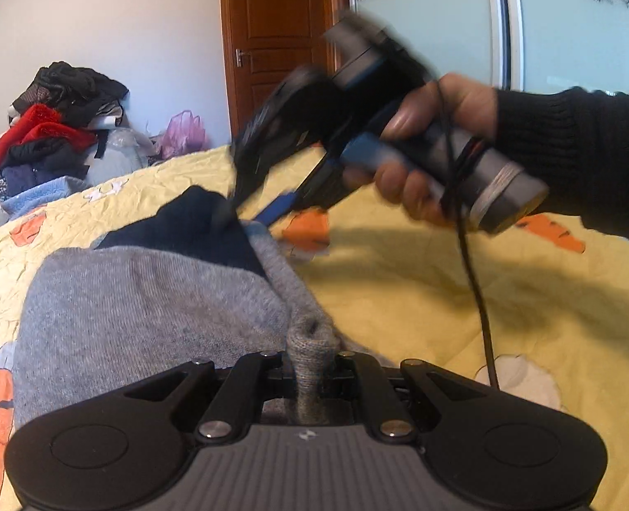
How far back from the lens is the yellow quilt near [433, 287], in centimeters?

around 22.1 centimeters

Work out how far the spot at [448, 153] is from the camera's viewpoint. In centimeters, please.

around 15.0 centimeters

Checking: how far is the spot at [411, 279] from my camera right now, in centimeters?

around 22.9 centimeters

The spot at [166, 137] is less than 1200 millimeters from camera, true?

no

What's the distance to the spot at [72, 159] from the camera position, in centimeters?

around 119.1 centimeters

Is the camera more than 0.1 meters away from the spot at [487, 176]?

yes

